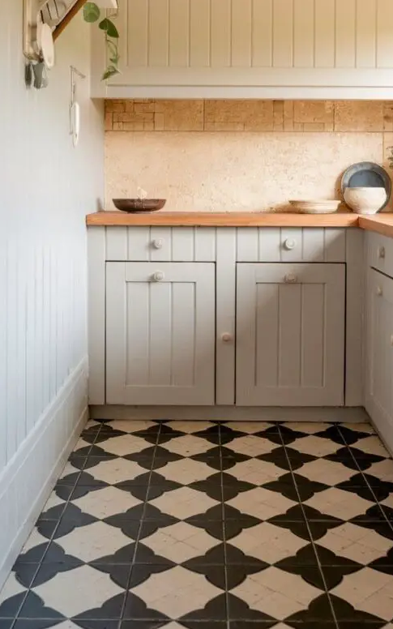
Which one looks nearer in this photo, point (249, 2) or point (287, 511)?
point (287, 511)

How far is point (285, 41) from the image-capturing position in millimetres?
3677

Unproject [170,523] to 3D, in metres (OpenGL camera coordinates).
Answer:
(-0.08, -0.63, -2.48)

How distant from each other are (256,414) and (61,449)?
1.01 meters

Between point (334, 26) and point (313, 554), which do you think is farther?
point (334, 26)

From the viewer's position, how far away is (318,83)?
3688 mm

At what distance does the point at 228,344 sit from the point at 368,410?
66 centimetres

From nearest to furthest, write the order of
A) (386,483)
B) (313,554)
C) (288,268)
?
1. (313,554)
2. (386,483)
3. (288,268)

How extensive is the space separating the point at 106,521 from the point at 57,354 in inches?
26.4

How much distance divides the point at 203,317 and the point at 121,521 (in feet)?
4.16

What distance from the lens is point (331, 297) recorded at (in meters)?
3.56

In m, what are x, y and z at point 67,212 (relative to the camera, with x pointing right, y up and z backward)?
(-0.48, 0.38, -3.09)

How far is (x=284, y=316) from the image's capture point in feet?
11.7

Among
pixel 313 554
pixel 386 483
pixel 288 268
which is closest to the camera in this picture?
pixel 313 554

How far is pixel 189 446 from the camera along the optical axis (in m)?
3.26

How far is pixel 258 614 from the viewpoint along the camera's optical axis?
195 cm

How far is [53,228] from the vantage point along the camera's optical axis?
2.81 meters

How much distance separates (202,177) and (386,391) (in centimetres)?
157

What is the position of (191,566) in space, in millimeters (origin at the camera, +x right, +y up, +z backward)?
(-13, -668, -2198)

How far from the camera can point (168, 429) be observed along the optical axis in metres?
3.51

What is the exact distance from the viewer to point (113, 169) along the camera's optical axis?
4.11m

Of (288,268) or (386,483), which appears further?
(288,268)

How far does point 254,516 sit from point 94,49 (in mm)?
2250
